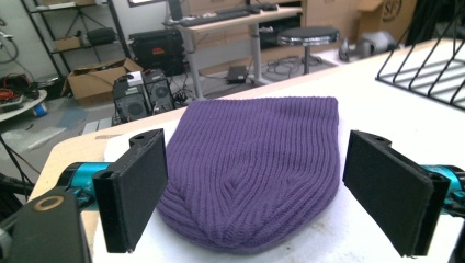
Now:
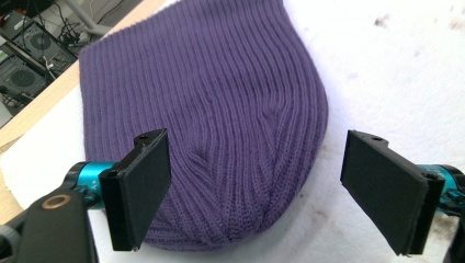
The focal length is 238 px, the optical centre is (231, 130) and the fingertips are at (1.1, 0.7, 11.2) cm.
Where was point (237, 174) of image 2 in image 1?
[249, 203]
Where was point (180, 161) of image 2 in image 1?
[217, 184]
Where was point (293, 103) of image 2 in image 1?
[310, 180]
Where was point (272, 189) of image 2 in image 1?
[268, 220]
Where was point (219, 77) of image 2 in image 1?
[270, 148]
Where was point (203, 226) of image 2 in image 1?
[211, 222]
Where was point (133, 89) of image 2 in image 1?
[211, 133]
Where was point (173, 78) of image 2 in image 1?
[240, 137]
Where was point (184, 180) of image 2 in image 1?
[214, 194]
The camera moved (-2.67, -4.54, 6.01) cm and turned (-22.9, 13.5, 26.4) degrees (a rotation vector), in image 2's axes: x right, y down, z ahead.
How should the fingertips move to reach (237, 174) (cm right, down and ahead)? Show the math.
Match in image 1: (249, 203)
Lens distortion: small
Corrected for the turn = (249, 203) rotated by (22.9, -13.5, -26.4) degrees = (202, 106)
Parallax in y = 106 - 174 = -68 px
Pixels from centre = 106 - 130 = -24 px
Depth = (focal length * move down - pixels from centre * move ahead) / parallax = (238 * (-4.54) - (-24) * 6.01) / (-68) = (-1080.52 - (-144.24)) / (-68) = -936.28 / (-68) = 13.8 cm
Right of the camera = (x - centre x) * depth / focal length = (237 - 231) * 13.8 / 238 = 0.3 cm
Down from the camera = (y - centre y) * depth / focal length = (174 - 130) * 13.8 / 238 = 2.6 cm
Offset = (right, down, depth) - fingertips = (0.3, 2.6, 13.8) - (1.1, 0.7, 11.2) = (-0.8, 1.9, 2.6) cm
Would the fingertips close on that exact spot? no
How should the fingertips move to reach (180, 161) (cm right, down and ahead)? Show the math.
Match in image 1: (217, 184)
Lens distortion: small
Corrected for the turn = (217, 184) rotated by (22.9, -13.5, -26.4) degrees = (165, 105)
Parallax in y = 105 - 161 = -56 px
Pixels from centre = 105 - 130 = -25 px
Depth = (focal length * move down - pixels from centre * move ahead) / parallax = (238 * (-4.54) - (-25) * 6.01) / (-56) = (-1080.52 - (-150.25)) / (-56) = -930.27 / (-56) = 16.6 cm
Right of the camera = (x - centre x) * depth / focal length = (180 - 231) * 16.6 / 238 = -3.6 cm
Down from the camera = (y - centre y) * depth / focal length = (161 - 130) * 16.6 / 238 = 2.2 cm
Offset = (right, down, depth) - fingertips = (-3.6, 2.2, 16.6) - (1.1, 0.7, 11.2) = (-4.7, 1.5, 5.4) cm
Would the fingertips close on that exact spot? no
